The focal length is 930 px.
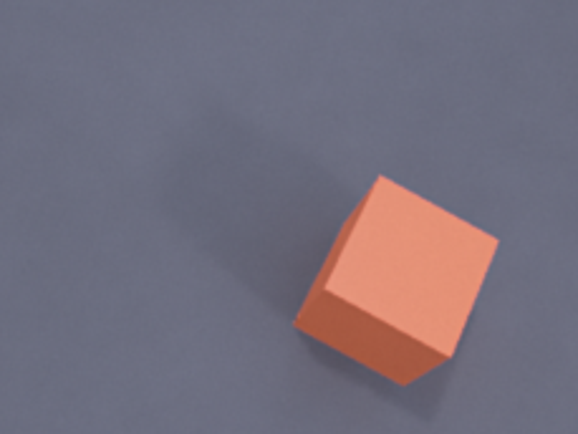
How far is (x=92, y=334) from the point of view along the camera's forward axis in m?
0.235

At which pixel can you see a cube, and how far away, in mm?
(397, 283), 222 mm

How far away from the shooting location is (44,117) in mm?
254

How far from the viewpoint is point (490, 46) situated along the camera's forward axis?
29.6 centimetres

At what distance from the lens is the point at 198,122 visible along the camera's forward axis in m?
0.264
